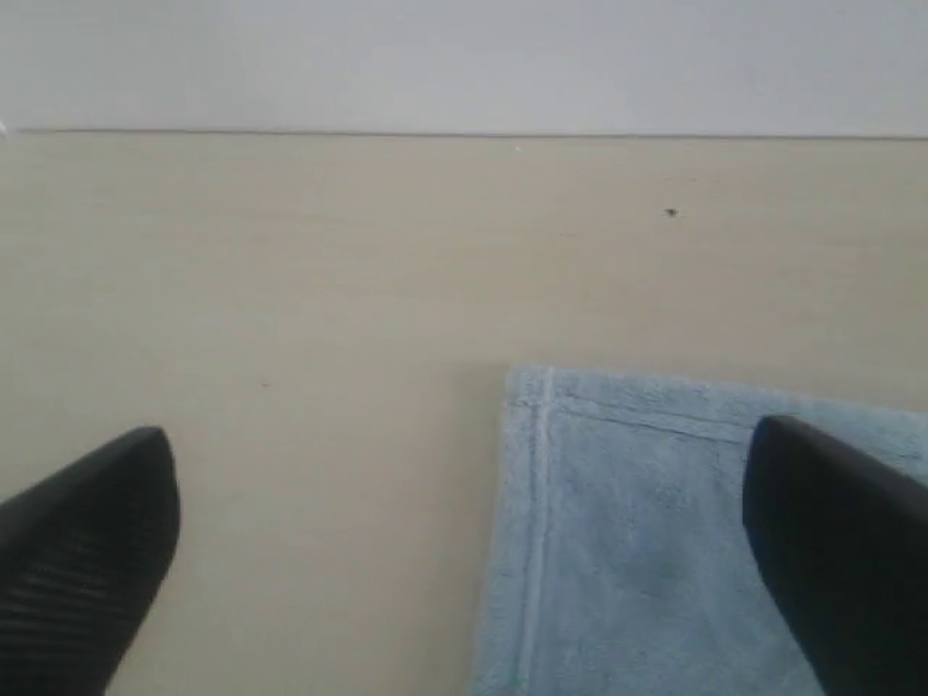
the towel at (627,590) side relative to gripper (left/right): right
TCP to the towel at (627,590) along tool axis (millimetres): 122
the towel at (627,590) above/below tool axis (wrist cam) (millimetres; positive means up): -125
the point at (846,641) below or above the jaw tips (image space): below
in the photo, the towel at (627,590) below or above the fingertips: below
